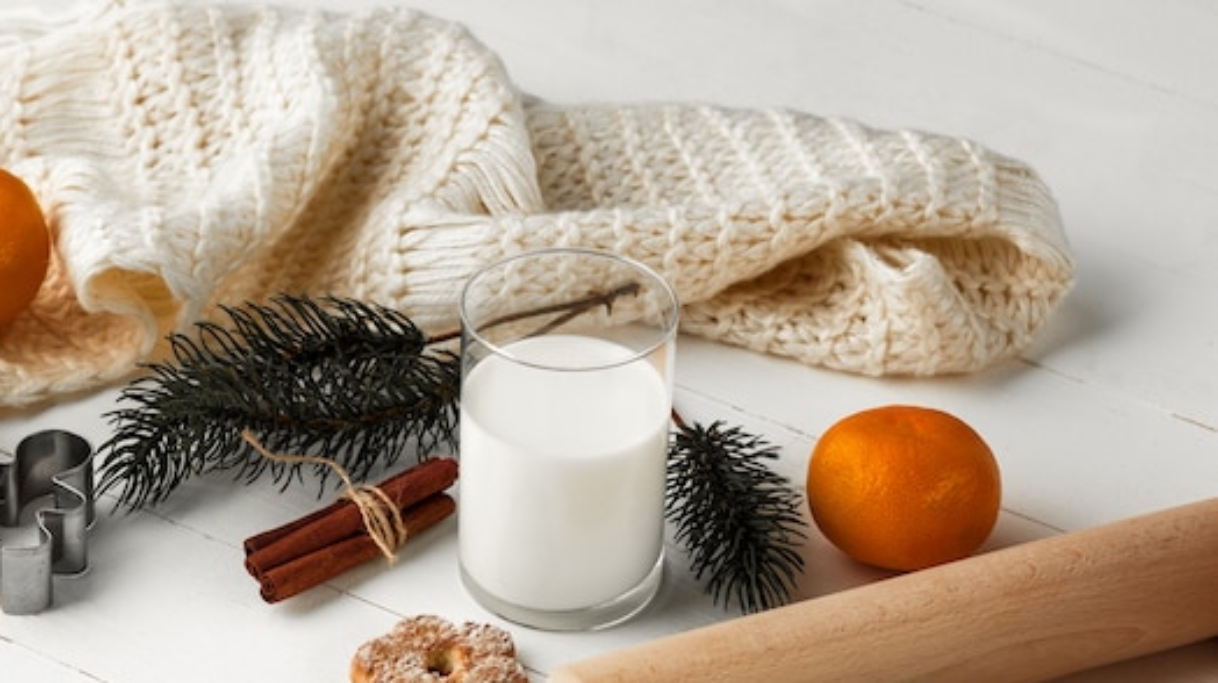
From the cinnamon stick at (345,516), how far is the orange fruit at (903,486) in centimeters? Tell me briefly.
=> 18.8 cm
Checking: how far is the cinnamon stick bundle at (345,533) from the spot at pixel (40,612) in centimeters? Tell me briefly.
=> About 10.6 cm, straight-line.
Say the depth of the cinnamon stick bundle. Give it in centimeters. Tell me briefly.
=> Roughly 111.0 cm.
